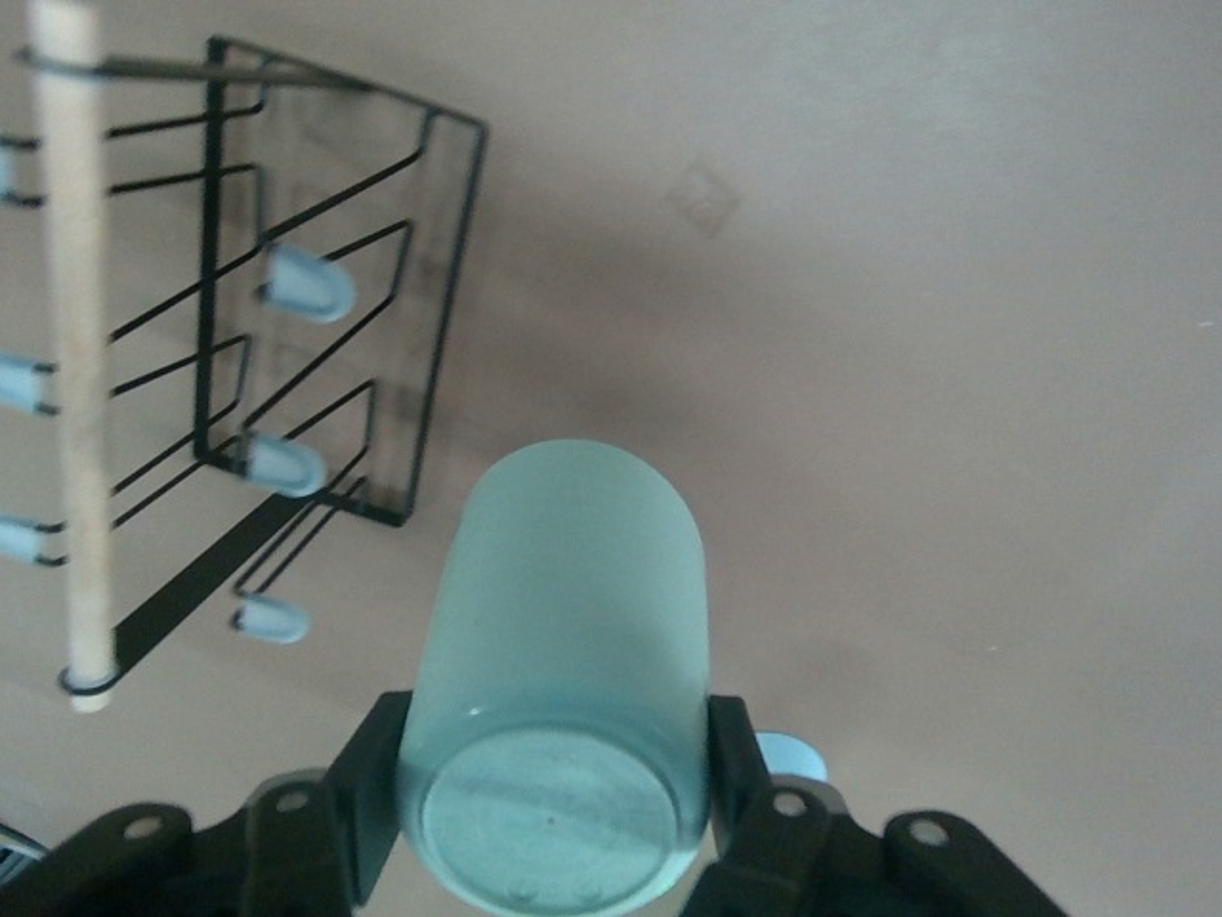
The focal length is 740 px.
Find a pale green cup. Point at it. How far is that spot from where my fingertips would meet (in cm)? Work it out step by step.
Where the fingertips would meet: pixel (567, 730), depth ~ 16.4 cm
Pale green cup: pixel (554, 759), depth ~ 12.3 cm
Forward = object depth - fingertip depth = 12.3 - 16.4 = -4.1 cm
Right of the fingertips ~ 0.1 cm
Down from the fingertips ~ -1.0 cm
Distance = sqrt(forward**2 + right**2 + down**2) = sqrt((-4.1)**2 + 0.1**2 + (-1.0)**2) = 4.2 cm
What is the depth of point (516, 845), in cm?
13.1
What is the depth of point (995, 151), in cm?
31.9
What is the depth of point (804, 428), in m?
0.384
